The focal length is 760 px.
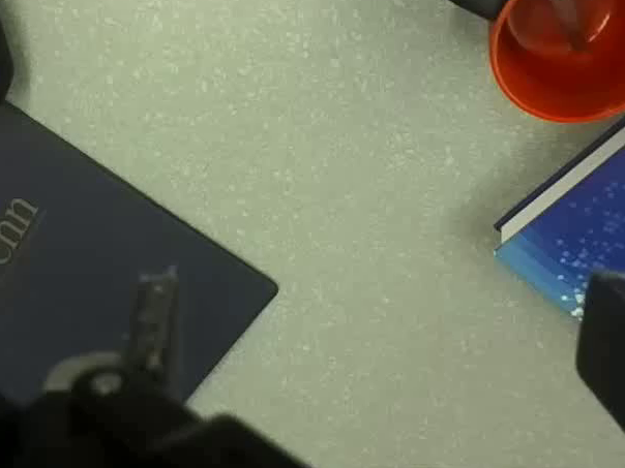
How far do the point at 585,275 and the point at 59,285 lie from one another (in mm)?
405

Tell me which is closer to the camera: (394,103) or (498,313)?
(394,103)

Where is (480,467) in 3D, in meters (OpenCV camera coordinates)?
(0.144, 0.203, 0.687)

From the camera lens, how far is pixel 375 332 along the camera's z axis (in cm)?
62.5

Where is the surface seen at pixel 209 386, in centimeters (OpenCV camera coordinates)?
(-9.3, 13.7, 67.8)

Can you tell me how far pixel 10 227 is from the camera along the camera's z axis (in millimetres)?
603

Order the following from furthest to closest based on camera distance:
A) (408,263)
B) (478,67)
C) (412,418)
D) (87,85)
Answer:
(412,418) > (408,263) > (87,85) > (478,67)

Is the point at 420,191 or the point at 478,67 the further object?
the point at 420,191

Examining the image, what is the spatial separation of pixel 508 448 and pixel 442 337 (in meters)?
0.130

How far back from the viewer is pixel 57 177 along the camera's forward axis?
57.9 centimetres

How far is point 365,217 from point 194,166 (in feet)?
0.440

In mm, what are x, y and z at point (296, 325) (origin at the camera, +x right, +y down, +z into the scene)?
(-14, 76, 631)

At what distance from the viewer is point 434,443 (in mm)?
680

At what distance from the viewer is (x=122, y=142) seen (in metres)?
0.563

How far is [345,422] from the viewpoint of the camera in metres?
0.680

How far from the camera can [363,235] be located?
1.900ft

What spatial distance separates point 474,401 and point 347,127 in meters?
0.264

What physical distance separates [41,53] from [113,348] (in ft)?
0.851

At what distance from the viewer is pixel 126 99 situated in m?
0.545

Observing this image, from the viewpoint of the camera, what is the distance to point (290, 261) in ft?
1.967

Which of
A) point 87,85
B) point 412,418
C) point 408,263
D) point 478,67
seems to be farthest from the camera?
point 412,418

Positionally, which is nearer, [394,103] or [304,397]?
[394,103]

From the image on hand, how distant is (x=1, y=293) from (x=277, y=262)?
9.58 inches
